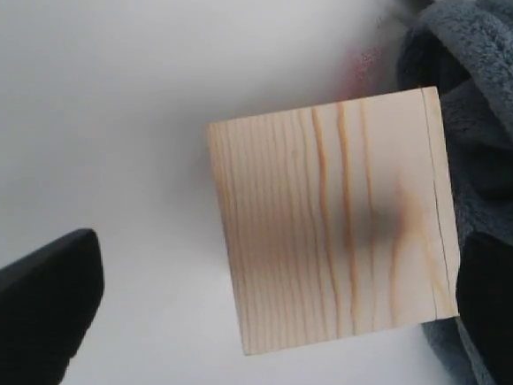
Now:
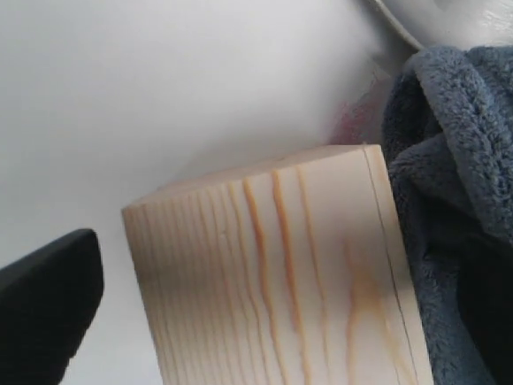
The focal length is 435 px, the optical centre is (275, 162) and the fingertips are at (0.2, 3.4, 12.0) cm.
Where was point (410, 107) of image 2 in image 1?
[422, 59]
